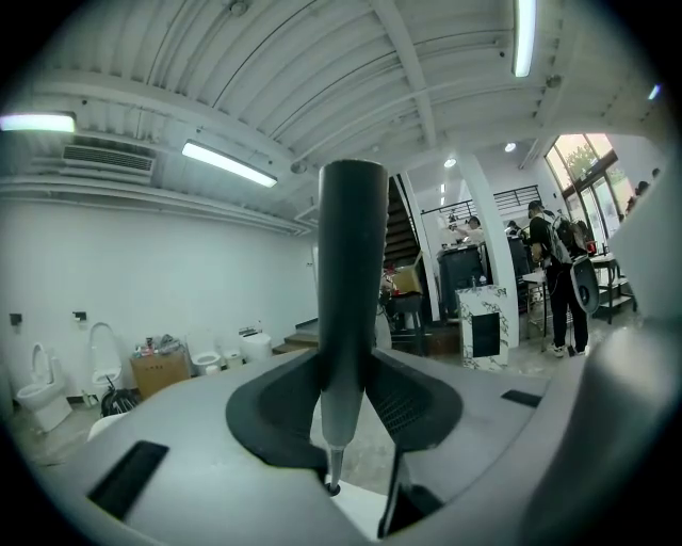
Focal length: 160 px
the dark handle at (351, 276) or the spot at pixel (429, 280) farther away: spot at pixel (429, 280)
the spot at pixel (354, 201) depth estimate (metres): 0.09
the spot at pixel (357, 137) depth value (metres): 2.57
the spot at pixel (486, 257) rearward offset from the spot at pixel (461, 298) (metres): 0.76
the spot at pixel (227, 219) depth value (metres): 3.34
the spot at pixel (247, 201) z distance from camera (metres): 3.70
